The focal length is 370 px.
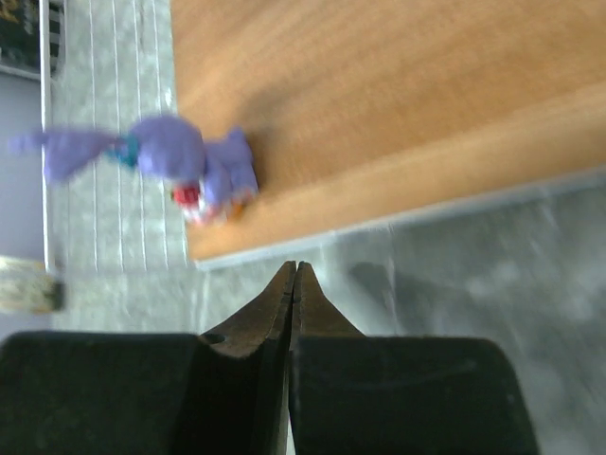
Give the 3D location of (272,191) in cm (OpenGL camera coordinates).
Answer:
(-1.8, 1.6, -17.2)

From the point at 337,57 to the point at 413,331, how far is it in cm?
11.0

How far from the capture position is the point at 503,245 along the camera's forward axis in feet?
0.386

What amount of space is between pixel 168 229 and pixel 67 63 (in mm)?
332

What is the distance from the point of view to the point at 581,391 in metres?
0.103

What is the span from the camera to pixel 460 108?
114mm

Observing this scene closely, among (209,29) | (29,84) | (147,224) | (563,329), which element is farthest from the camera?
(29,84)

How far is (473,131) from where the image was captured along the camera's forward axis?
111 millimetres

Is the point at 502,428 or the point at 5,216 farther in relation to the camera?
the point at 5,216

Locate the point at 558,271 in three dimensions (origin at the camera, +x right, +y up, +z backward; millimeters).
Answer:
(72, -13, -107)

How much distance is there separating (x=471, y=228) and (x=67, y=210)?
0.468 m

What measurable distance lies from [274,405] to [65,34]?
0.559m

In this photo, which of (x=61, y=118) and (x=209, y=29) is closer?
(x=209, y=29)

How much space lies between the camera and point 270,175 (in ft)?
0.568

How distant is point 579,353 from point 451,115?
0.078 m

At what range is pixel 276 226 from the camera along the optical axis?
6.69 inches

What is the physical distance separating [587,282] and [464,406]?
0.320 feet

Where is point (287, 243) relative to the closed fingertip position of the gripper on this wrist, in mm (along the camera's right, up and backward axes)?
(-5, 11, -20)

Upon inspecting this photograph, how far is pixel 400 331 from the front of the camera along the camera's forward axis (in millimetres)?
142

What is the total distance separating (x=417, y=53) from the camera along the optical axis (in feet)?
0.407

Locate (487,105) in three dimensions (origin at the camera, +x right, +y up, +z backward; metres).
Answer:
(0.052, 0.035, -0.109)

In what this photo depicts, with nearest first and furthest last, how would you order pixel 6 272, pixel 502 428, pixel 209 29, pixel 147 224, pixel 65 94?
pixel 502 428
pixel 209 29
pixel 147 224
pixel 6 272
pixel 65 94

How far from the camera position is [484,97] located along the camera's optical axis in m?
0.109

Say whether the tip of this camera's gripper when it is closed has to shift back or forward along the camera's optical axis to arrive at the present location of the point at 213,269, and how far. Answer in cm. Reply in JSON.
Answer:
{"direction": "forward", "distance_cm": 7.8}

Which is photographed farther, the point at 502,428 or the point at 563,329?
the point at 563,329

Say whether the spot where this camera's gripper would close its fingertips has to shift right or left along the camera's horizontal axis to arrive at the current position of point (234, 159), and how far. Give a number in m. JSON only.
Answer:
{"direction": "left", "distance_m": 0.030}

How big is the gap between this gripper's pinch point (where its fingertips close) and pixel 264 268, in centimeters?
5.0
